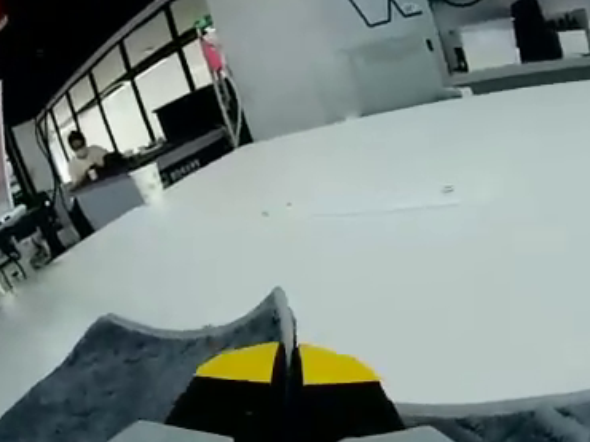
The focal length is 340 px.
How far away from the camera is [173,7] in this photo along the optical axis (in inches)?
126.84

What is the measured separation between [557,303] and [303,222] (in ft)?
0.89

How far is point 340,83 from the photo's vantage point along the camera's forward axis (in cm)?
240.4

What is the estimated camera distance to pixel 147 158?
2299mm

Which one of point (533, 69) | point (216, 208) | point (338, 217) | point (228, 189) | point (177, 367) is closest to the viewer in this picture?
point (177, 367)

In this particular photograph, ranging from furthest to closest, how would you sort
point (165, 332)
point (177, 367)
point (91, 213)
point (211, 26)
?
1. point (211, 26)
2. point (91, 213)
3. point (165, 332)
4. point (177, 367)

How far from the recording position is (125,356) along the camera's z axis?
0.21m

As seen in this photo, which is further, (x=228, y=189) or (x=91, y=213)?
(x=91, y=213)

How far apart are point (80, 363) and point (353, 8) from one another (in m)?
2.68

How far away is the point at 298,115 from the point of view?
2618 mm

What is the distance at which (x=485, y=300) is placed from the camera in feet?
0.57

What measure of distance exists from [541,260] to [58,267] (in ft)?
2.31

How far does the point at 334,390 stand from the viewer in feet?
0.27

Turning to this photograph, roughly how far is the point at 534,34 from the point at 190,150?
2.59 metres

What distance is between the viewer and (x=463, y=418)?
112 mm

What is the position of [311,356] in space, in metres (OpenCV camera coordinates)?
(0.005, 0.042, 0.098)

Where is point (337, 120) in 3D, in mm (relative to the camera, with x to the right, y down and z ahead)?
(337, -783, 2547)

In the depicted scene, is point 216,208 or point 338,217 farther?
point 216,208

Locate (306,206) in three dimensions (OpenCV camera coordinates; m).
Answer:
(0.015, -0.017, 0.411)

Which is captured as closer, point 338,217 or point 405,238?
point 405,238

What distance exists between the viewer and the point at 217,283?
30.4cm

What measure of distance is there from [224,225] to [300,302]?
0.777 feet

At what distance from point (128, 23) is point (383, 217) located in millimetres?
4744
